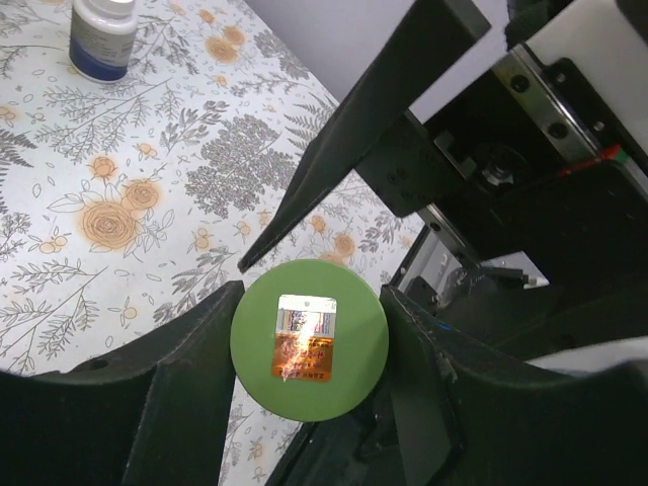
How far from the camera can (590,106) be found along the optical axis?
121 millimetres

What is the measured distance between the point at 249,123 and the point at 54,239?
0.801 feet

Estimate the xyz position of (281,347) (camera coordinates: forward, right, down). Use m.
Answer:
(0.120, -0.010, 0.030)

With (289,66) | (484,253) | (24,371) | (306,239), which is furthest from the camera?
(289,66)

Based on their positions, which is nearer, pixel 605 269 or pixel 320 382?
pixel 320 382

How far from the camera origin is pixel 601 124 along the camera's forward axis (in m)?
0.123

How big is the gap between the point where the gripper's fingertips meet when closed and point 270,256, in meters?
0.252

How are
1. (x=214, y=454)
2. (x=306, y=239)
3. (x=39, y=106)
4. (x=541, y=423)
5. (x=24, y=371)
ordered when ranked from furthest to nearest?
(x=306, y=239) → (x=39, y=106) → (x=24, y=371) → (x=214, y=454) → (x=541, y=423)

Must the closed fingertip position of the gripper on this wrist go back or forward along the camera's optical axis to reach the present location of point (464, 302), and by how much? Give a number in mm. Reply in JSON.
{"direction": "forward", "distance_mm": 49}

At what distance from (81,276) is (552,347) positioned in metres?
0.306

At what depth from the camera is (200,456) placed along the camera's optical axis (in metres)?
0.097

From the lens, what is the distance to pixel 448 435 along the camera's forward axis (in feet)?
0.244

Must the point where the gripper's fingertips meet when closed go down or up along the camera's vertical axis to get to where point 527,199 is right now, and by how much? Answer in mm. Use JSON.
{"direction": "up", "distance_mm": 35}

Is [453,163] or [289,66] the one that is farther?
[289,66]

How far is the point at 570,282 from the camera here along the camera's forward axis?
0.149 metres

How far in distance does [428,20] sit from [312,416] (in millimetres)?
119

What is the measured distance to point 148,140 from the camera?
378 mm

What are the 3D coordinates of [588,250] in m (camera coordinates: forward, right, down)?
(0.141, 0.098, 0.001)

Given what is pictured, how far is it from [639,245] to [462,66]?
0.448 meters

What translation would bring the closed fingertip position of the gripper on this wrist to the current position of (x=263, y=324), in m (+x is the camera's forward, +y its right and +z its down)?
(-0.027, -0.015, 0.006)

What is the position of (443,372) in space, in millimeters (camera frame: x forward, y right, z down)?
(77, 25, 24)

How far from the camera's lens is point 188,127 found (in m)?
0.410

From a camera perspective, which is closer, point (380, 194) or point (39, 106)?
point (380, 194)

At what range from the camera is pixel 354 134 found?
0.460ft

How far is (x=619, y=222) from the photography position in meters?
0.128

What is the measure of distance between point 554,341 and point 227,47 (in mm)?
493

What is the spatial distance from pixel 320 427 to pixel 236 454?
0.080 meters
